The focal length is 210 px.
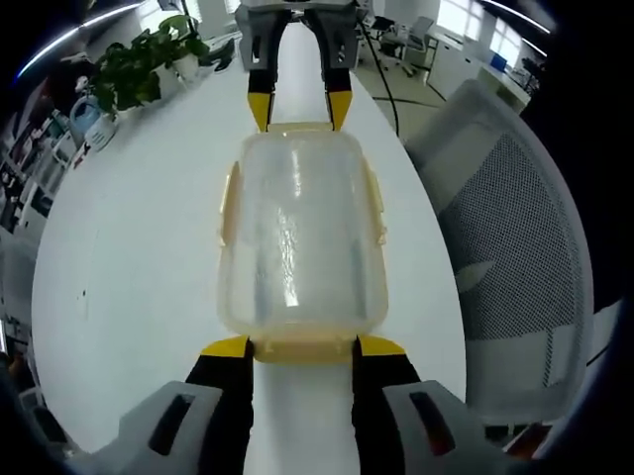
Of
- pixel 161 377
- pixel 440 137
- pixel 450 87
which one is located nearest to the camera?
pixel 161 377

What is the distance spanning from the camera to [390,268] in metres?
0.22

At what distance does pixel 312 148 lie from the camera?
7.31 inches

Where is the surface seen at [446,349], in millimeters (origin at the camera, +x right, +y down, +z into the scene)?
(152, 124, 175)

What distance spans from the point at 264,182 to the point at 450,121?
0.878 ft

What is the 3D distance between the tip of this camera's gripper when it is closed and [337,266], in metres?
0.06

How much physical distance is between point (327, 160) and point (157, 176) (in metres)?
0.31

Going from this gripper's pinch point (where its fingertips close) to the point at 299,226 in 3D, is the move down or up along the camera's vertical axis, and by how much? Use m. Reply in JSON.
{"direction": "up", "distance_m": 0.062}

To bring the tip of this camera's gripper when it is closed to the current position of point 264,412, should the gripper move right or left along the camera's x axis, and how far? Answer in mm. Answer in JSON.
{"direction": "left", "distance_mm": 46}

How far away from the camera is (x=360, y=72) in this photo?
193.2cm

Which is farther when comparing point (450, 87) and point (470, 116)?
point (450, 87)

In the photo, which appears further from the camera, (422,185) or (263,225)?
(422,185)

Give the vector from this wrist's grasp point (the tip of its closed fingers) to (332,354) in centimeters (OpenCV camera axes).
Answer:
(1.5, 1.6, -1.7)

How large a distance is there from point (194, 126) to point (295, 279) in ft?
1.26

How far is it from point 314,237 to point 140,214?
29.4 centimetres

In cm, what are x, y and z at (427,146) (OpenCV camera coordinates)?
(17.9, -14.3, 26.5)

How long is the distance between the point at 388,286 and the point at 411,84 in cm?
288.2

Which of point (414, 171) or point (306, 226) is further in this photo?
point (414, 171)

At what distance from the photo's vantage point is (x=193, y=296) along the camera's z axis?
0.679ft

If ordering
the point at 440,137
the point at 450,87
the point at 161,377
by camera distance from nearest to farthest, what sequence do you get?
the point at 161,377 → the point at 440,137 → the point at 450,87

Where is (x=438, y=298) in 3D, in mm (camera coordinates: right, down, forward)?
(144, 67, 200)

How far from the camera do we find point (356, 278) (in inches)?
6.64

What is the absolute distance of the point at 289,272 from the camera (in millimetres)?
170

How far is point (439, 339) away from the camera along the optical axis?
181mm

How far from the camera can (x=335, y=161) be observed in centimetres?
18.6

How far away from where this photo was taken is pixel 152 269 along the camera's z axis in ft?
0.72

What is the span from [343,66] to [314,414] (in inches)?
12.87
